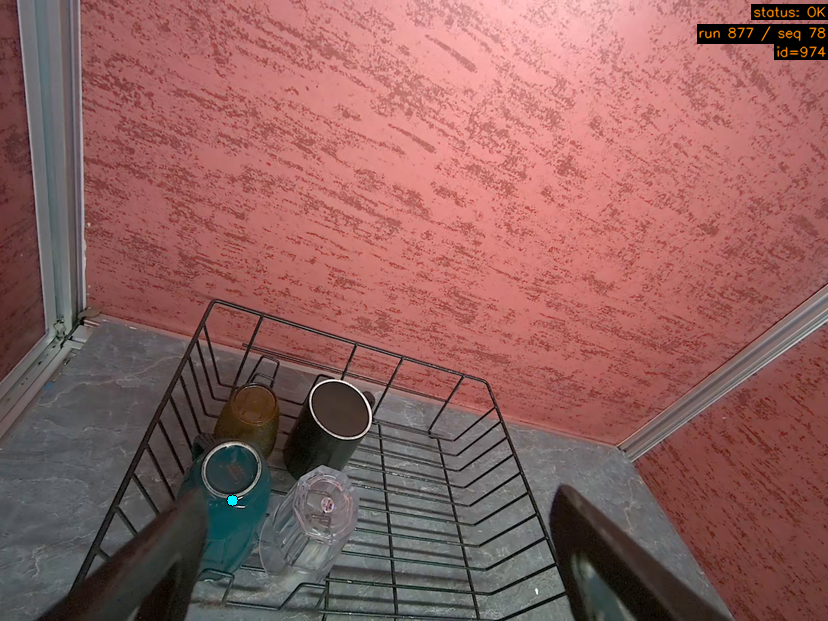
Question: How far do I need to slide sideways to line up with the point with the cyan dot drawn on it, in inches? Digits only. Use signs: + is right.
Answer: -4.5

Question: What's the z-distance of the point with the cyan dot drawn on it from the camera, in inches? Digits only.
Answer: 10.8

